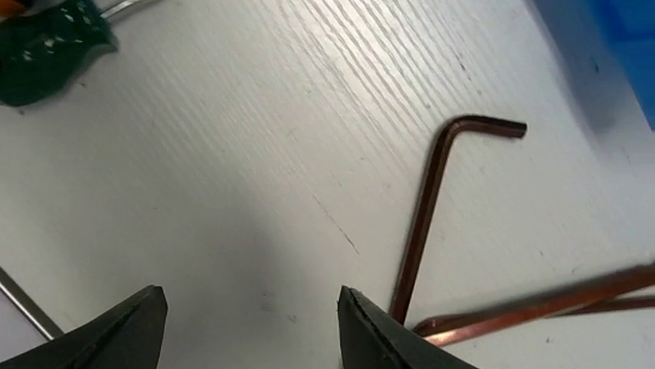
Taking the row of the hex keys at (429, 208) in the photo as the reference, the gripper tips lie below it.
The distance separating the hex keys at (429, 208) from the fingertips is 0.120 metres.
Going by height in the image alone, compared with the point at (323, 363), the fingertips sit higher.
